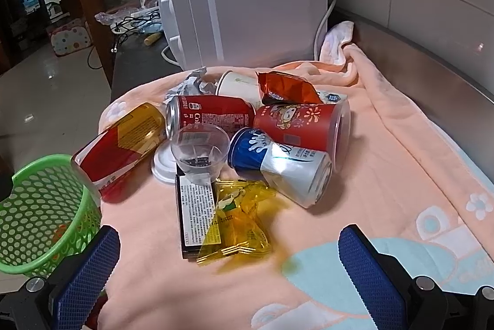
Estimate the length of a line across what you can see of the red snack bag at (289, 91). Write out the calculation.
Physical size ~ 3.8 cm
Opposite edges: (289, 74), (290, 104)
Size in pixels = sqrt((290 - 289)**2 + (104 - 74)**2) = 30 px
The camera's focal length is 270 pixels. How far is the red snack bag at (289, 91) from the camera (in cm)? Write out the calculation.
Distance from the camera = focal length * physical size / size in pixels = 270 * 3.8 / 30 = 34.2 cm
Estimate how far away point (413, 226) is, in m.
0.248
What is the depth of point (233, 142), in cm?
30.5
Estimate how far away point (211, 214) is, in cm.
28.1
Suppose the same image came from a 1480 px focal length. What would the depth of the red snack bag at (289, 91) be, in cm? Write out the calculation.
Distance from the camera = focal length * physical size / size in pixels = 1480 * 3.8 / 30 = 187.5 cm
